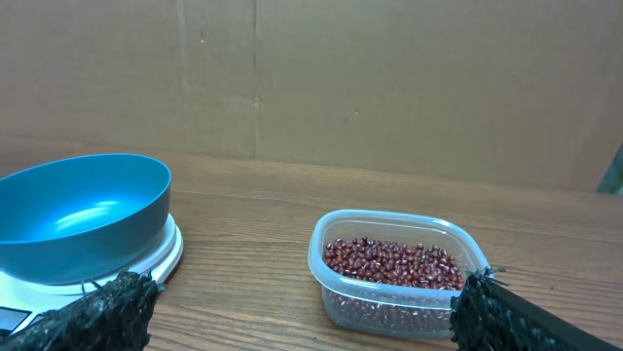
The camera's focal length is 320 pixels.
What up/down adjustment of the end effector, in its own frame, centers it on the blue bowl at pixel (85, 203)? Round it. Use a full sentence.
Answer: For the arm to point straight at the blue bowl at pixel (85, 203), its up/down shift in the gripper frame is 5 inches down.
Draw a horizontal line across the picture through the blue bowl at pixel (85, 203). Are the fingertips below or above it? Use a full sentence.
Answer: The fingertips appear below the blue bowl at pixel (85, 203) in the picture.
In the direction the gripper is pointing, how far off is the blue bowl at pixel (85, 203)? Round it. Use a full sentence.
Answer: Moving straight along its axis, the tool tip reaches the level of the blue bowl after 10 inches.
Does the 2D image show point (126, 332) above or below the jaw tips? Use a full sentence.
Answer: In the 2D image, point (126, 332) is below the jaw tips.
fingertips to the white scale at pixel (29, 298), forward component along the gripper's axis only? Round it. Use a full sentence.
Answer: Moving straight along its axis, the tool tip reaches the level of the white scale after 5 inches.
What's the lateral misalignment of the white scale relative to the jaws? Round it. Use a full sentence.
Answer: To line the gripper up with the white scale, it needs to move 10 inches left.
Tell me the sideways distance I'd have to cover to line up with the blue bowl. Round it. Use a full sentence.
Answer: Relative to the jaws, the side-to-side position of the blue bowl is 10 inches left.
